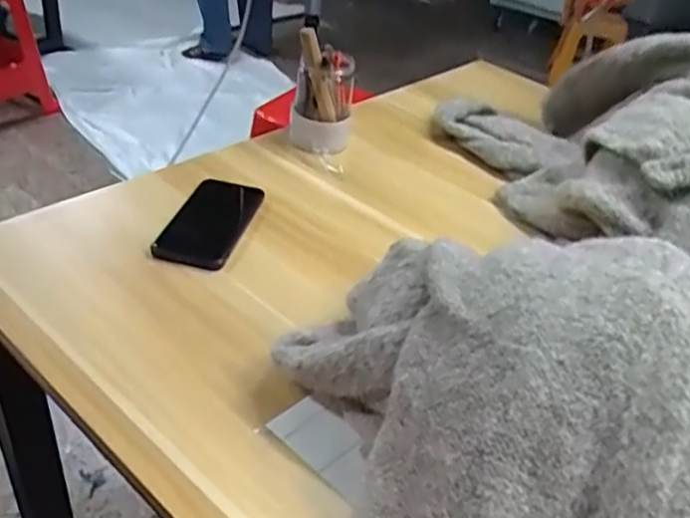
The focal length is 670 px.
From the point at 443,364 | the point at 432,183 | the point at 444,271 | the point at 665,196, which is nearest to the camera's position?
the point at 443,364

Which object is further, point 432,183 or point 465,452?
point 432,183

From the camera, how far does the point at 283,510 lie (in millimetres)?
472

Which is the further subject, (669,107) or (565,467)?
(669,107)

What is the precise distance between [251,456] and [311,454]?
0.04 meters

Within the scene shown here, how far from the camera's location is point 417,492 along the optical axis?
16.42 inches

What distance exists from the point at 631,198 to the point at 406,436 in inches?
15.45

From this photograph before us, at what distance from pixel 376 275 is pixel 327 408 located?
116mm

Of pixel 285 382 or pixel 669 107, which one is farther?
pixel 669 107

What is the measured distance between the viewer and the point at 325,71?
845 mm

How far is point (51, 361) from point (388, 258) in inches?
11.17

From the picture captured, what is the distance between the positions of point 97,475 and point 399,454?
955 millimetres

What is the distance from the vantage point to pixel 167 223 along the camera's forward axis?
70.4 centimetres

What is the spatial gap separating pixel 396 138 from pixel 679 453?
64.7cm

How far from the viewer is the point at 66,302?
2.041 feet

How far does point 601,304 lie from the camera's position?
434 millimetres

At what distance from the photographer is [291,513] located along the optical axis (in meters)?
0.47

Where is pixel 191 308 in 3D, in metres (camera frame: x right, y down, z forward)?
(-0.143, 0.046, 0.618)

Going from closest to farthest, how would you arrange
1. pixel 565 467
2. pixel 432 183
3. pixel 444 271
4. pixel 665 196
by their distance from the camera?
pixel 565 467
pixel 444 271
pixel 665 196
pixel 432 183

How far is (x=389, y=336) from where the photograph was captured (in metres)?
0.49

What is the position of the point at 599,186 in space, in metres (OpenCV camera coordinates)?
(0.264, -0.075, 0.690)

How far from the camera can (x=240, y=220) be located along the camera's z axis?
2.378ft

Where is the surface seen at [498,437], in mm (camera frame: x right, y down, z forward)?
(92, 108, 401)
